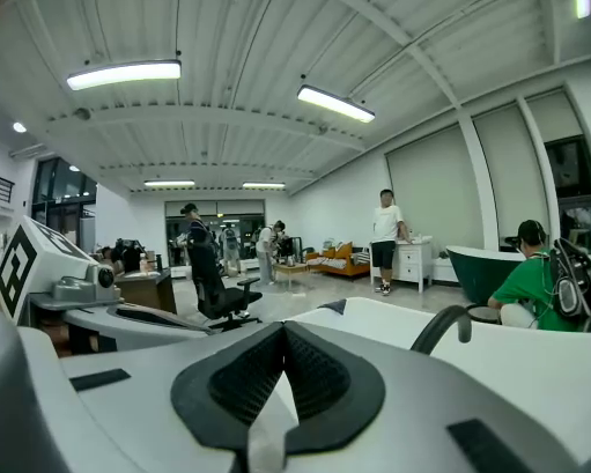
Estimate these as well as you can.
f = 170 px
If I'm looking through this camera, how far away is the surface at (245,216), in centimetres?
536.0 cm
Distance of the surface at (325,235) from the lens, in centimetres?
502.9 cm
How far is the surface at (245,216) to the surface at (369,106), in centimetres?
437.6 cm
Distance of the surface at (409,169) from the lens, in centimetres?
284.2 cm
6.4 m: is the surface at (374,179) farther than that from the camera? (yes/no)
no
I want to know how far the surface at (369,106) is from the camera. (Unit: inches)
88.9 in
